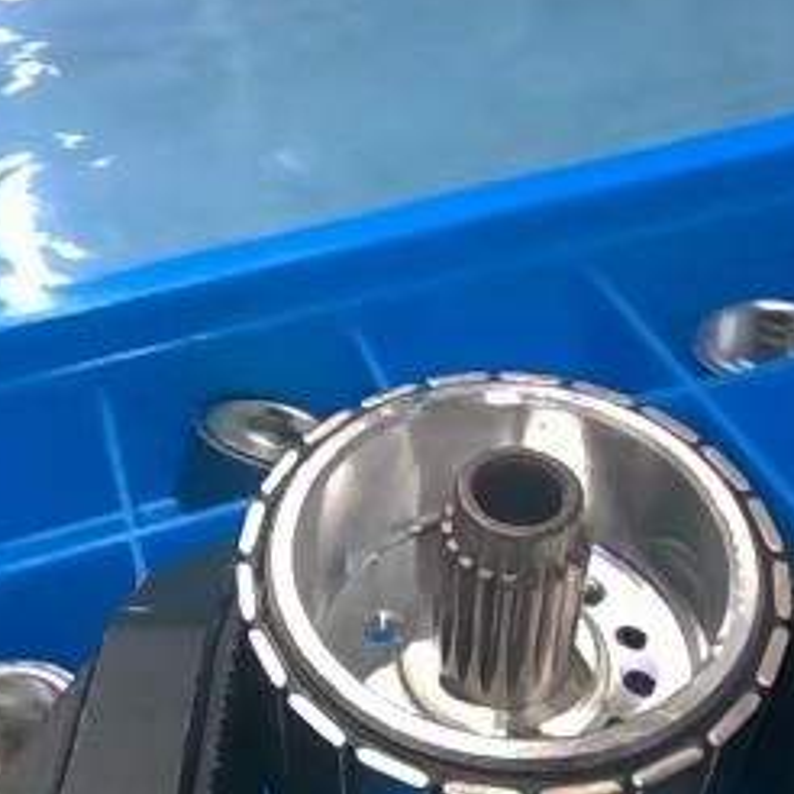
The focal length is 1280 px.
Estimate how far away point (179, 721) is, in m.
0.073
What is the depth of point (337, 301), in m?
0.238
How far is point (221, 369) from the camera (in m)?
0.238
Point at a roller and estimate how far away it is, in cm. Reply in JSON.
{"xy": [514, 611], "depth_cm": 7.8}
